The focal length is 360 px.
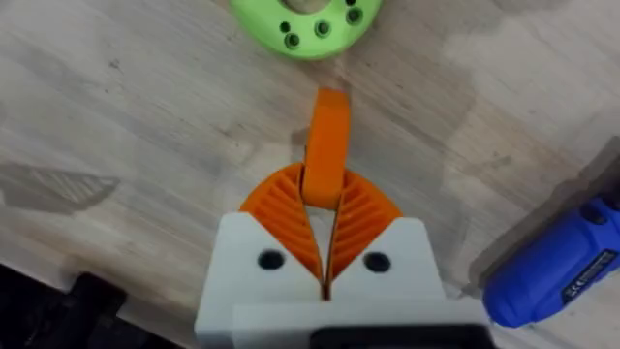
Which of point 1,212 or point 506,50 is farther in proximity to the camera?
point 1,212

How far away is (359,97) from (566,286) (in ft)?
0.628

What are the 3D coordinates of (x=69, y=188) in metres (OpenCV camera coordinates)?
(-0.198, 0.016, 0.288)

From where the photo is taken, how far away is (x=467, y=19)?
221 millimetres

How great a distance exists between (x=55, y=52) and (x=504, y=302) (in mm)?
363

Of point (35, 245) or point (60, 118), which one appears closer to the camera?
point (60, 118)

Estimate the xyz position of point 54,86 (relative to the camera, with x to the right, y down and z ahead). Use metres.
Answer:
(-0.183, -0.058, 0.252)

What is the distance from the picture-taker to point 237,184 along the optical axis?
282 mm

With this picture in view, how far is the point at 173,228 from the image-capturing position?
304 millimetres

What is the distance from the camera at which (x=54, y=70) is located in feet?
0.810

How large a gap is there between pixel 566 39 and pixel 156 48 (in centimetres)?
26.1

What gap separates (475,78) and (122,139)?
253mm

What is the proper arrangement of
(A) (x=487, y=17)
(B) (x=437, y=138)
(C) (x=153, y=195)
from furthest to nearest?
(C) (x=153, y=195) > (B) (x=437, y=138) > (A) (x=487, y=17)

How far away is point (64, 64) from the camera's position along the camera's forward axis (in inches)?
9.64

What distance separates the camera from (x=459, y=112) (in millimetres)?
244

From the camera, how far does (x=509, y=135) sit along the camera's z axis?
0.814 feet

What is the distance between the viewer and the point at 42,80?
0.250 metres

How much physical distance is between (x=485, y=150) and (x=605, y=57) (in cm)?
8.9

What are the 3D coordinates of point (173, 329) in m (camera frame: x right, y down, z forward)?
(-0.142, 0.161, 0.359)

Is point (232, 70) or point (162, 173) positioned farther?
point (162, 173)

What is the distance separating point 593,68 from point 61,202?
1.316ft

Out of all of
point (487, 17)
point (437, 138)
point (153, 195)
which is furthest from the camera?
point (153, 195)

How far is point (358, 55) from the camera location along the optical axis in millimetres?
232
